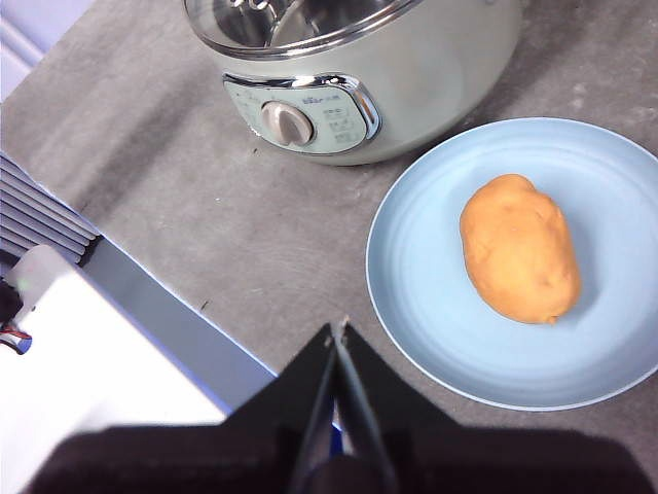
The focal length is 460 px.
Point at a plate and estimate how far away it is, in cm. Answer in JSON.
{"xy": [433, 277], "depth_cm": 33.0}
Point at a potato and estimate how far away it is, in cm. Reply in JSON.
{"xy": [518, 247], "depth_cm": 26.0}
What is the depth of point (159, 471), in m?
0.05
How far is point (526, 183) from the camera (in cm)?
28.1
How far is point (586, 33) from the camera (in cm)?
37.6
